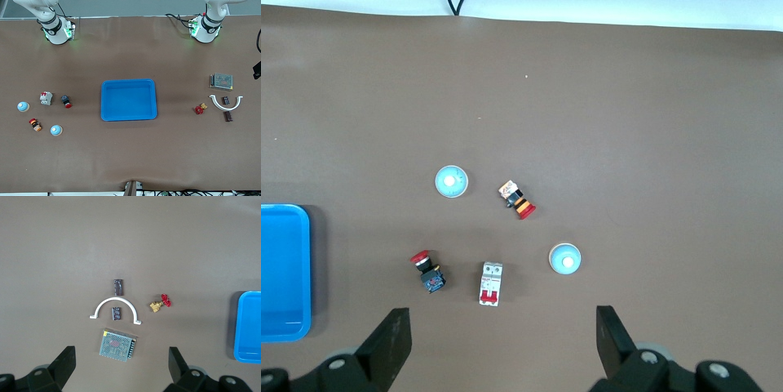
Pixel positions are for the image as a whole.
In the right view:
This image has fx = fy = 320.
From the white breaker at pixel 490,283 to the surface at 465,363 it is 19.9 centimeters.
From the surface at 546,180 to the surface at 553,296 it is 23.9 centimeters.
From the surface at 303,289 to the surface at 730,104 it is 92.7 centimeters.
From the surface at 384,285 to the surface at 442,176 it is 25.3 centimeters.
